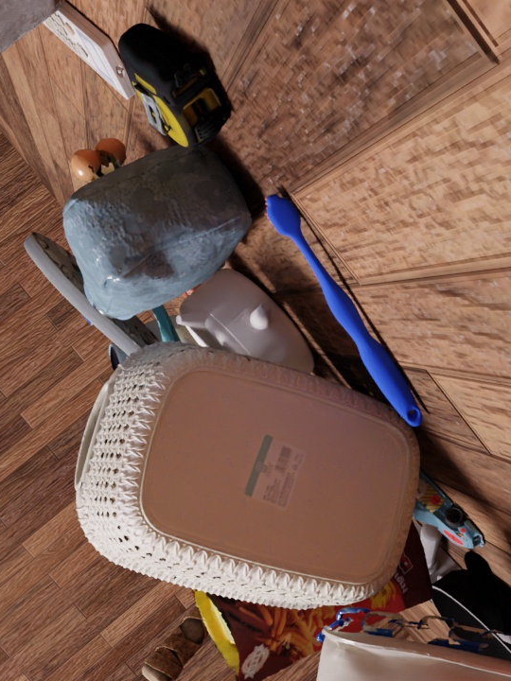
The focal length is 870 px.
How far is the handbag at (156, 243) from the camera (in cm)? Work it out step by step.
Edges: (78, 266), (238, 186)
Actual size ≈ 12.3 cm
Size in the image = √((238 − 78)² + (266 − 186)²) = 179 px
Depth = focal length × actual size / size in the image = 870 × 12.3 / 179 = 59.8 cm
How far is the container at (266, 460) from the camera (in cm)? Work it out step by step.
Edges: (82, 439), (410, 526)
Actual size ≈ 24.9 cm
Size in the image = √((410 − 82)² + (526 − 439)²) = 339 px
Depth = focal length × actual size / size in the image = 870 × 24.9 / 339 = 63.9 cm
